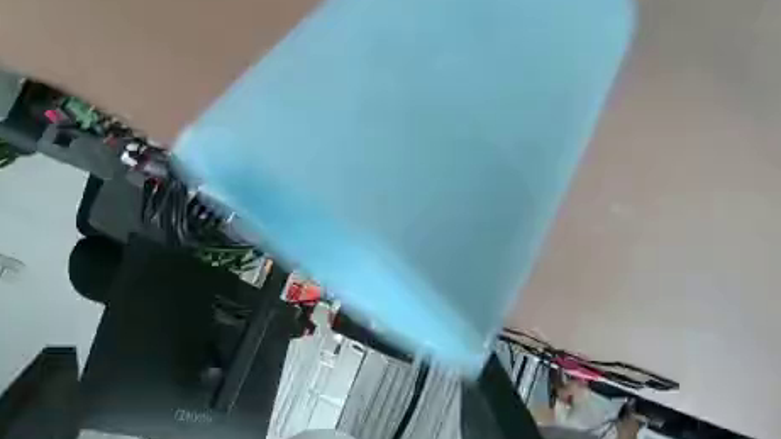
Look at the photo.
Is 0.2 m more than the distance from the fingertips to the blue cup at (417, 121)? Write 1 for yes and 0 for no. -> 1
